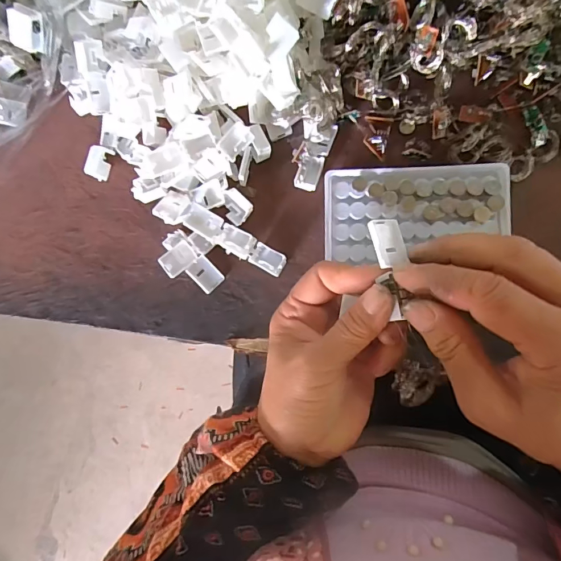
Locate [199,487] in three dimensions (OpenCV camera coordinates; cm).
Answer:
(-5.0, 12.7, 25.0)

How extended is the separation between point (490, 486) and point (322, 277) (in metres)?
0.20

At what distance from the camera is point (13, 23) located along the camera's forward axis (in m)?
0.29

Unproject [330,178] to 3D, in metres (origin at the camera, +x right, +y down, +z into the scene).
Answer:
(0.038, -0.077, 0.310)

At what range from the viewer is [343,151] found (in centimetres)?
32.7

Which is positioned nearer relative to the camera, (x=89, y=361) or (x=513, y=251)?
(x=513, y=251)

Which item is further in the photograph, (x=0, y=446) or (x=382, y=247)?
(x=0, y=446)

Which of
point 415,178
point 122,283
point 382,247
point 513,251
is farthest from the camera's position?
point 122,283

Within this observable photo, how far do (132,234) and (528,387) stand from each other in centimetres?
30.1

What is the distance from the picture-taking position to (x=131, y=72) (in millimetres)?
311

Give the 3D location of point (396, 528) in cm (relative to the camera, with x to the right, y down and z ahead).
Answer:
(6.9, 14.6, 24.2)

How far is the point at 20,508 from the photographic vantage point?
1.12 meters

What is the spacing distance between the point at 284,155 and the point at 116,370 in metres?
1.02

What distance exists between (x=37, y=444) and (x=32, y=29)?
1.18 metres

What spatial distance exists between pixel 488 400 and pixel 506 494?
13.9 centimetres

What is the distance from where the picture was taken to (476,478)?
0.30m

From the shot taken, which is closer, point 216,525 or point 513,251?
point 513,251

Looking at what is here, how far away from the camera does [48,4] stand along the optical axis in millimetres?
328

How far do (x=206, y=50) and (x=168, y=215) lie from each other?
122 mm

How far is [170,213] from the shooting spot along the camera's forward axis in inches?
12.78

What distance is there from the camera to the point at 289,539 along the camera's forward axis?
0.786 ft

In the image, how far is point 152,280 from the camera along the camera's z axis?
0.34m

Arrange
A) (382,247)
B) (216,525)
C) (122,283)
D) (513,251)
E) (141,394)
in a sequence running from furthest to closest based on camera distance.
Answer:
(141,394) → (122,283) → (216,525) → (382,247) → (513,251)
